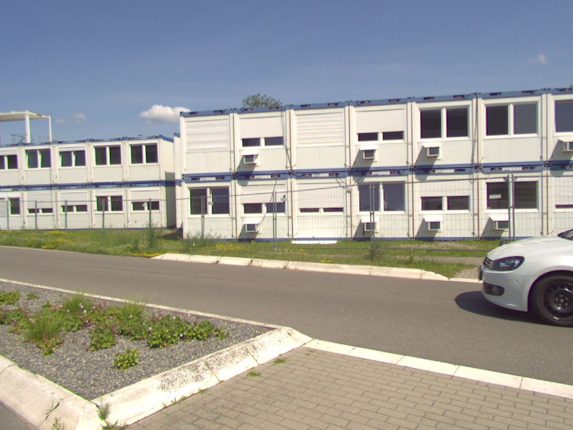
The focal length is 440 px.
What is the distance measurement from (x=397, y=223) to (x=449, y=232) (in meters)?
1.97

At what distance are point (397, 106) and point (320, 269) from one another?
10233mm

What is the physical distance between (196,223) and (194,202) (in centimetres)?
156

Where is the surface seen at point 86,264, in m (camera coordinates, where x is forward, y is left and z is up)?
(11.16, 5.14, -1.23)

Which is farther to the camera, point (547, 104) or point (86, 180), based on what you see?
point (86, 180)

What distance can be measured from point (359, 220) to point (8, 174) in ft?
77.3

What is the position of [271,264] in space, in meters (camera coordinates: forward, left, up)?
(10.12, 0.34, -1.10)

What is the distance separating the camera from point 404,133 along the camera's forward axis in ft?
65.3

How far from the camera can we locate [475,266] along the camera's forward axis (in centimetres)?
919

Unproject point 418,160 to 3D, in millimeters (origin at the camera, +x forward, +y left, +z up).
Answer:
(17356, -5222, 2104)

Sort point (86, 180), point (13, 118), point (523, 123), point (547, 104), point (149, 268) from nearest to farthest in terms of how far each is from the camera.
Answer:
1. point (149, 268)
2. point (547, 104)
3. point (523, 123)
4. point (86, 180)
5. point (13, 118)

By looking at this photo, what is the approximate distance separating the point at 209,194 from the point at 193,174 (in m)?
1.09

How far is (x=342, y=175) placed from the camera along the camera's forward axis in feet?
58.7

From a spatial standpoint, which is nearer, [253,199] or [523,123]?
[253,199]

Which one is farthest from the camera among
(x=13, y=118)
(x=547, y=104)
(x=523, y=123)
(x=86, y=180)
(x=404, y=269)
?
(x=13, y=118)

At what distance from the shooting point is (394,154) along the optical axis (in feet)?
57.4

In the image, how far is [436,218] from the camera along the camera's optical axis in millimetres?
17122

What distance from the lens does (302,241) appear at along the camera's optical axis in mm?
18199

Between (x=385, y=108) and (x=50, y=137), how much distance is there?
28163 millimetres

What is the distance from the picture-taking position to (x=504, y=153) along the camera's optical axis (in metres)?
16.8

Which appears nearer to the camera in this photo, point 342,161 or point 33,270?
point 33,270

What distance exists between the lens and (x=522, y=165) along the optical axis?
1676cm

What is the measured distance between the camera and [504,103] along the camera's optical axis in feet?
55.0
